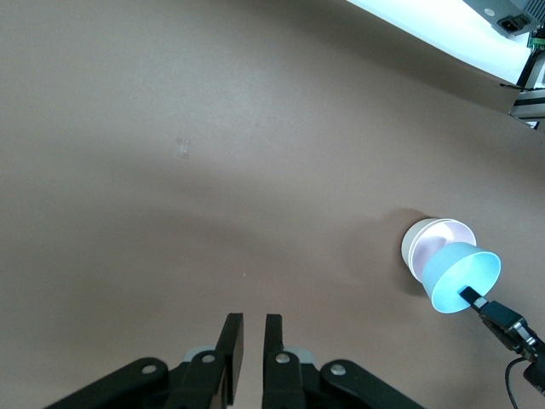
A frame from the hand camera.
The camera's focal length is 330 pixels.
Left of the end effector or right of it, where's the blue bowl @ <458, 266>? right
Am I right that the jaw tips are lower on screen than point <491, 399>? No.
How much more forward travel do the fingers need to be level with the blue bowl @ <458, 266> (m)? About 0.327 metres along the axis.
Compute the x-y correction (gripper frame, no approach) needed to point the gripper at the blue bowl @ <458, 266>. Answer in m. It's 0.286 metres right and 0.054 metres down.
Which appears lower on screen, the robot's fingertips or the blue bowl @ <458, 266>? The robot's fingertips are lower in the 2D image.
